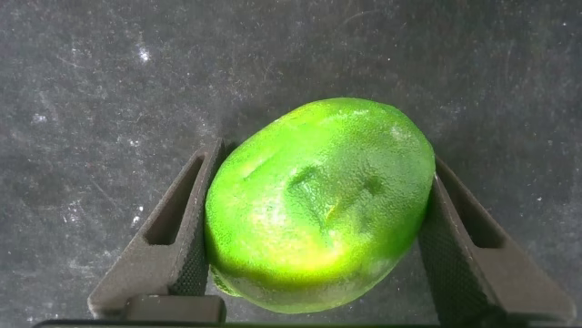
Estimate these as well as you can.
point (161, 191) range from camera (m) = 0.13
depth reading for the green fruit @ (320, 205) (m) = 0.08
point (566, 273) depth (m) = 0.15
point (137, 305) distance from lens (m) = 0.06
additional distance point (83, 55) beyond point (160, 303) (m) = 0.05
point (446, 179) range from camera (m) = 0.10
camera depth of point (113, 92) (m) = 0.12
